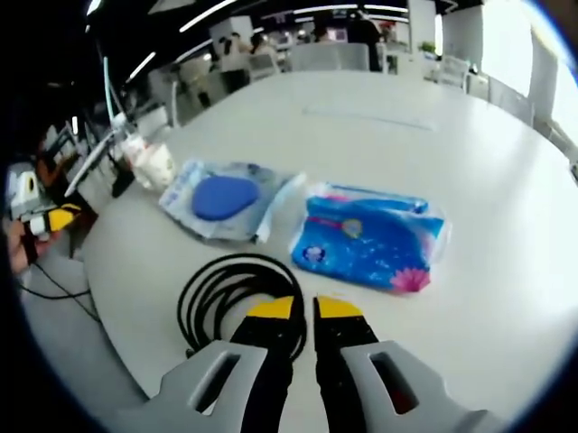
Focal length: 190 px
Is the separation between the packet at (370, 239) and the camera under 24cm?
Yes

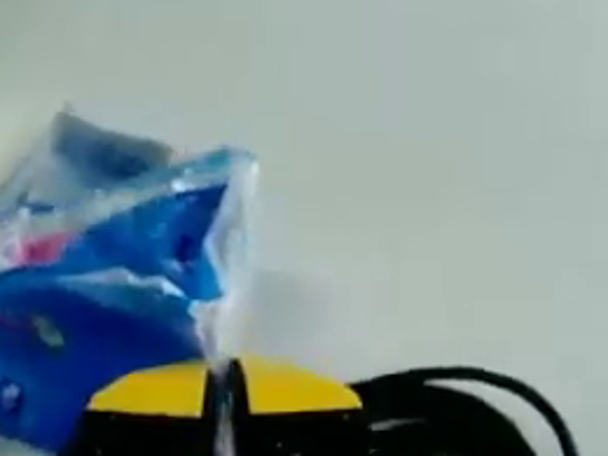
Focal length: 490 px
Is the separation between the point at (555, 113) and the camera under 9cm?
No

